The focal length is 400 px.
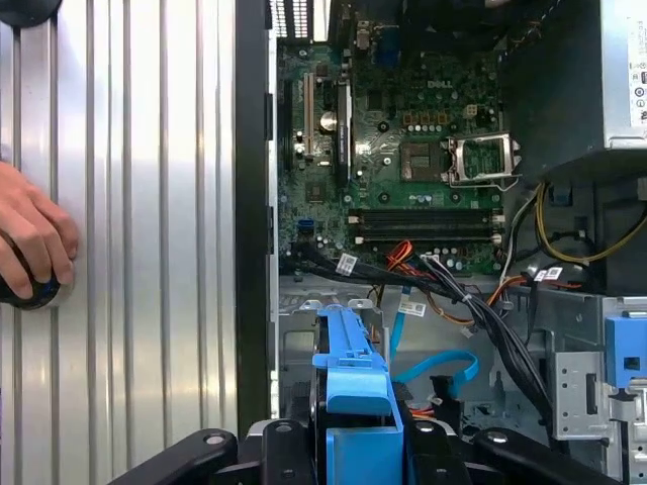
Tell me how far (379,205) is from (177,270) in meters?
0.227

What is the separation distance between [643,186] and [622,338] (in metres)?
0.171

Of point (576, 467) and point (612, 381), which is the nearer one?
point (576, 467)

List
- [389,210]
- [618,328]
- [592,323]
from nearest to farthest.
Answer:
[618,328], [592,323], [389,210]

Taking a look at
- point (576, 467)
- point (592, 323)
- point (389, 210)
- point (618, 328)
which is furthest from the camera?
point (389, 210)

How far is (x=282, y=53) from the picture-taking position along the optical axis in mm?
424

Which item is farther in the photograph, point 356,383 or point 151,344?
point 151,344

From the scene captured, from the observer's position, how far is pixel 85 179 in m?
0.432

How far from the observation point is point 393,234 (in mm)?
409

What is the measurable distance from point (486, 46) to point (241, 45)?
0.252 m

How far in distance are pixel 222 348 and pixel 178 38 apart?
0.344 m

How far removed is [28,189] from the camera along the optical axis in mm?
406

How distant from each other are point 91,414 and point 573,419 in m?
0.455

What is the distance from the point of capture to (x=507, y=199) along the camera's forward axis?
0.433 m

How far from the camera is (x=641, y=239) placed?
1.217 ft

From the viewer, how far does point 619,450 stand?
0.909 ft

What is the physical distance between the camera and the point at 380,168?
0.422m

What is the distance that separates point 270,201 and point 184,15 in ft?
1.018

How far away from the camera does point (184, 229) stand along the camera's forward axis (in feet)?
1.424

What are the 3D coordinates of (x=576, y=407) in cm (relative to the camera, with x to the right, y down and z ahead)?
(17.7, 11.1, 27.5)

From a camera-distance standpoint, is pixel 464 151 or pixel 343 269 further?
pixel 464 151

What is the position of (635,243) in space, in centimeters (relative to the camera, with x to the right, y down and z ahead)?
(29.8, -0.4, 37.6)

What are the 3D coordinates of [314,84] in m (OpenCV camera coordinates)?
(-0.006, -0.170, 0.419)
